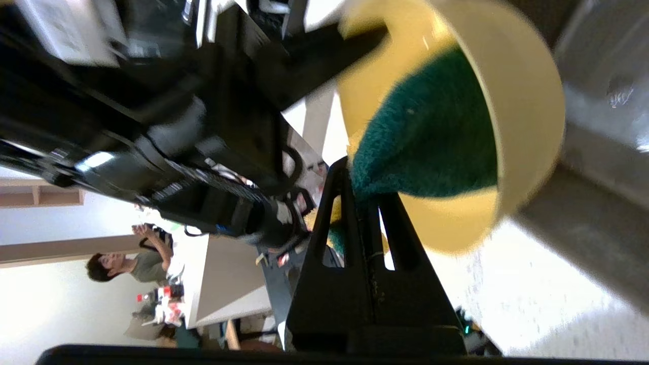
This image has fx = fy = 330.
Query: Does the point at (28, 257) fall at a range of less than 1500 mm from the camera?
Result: no
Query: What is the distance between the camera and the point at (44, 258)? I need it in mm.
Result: 2977 mm.
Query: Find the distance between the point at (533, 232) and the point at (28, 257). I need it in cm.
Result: Best guess: 397.8 cm.
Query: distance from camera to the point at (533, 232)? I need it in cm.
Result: Roughly 24.8 cm.
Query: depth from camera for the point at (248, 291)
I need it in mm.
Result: Approximately 1781 mm.
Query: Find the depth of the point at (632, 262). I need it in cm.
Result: 23.9 cm from the camera.
